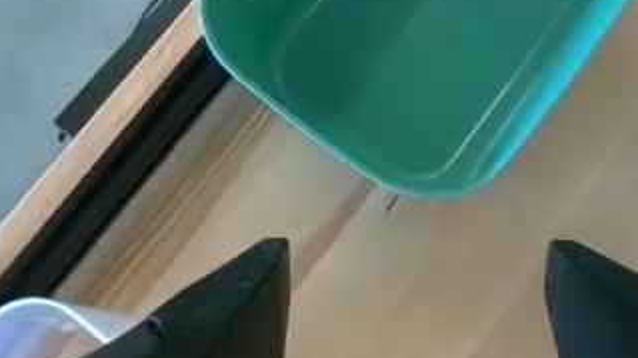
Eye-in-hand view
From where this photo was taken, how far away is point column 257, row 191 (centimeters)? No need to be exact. 33
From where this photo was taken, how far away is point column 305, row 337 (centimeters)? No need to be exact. 32
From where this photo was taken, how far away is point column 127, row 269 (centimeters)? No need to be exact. 33
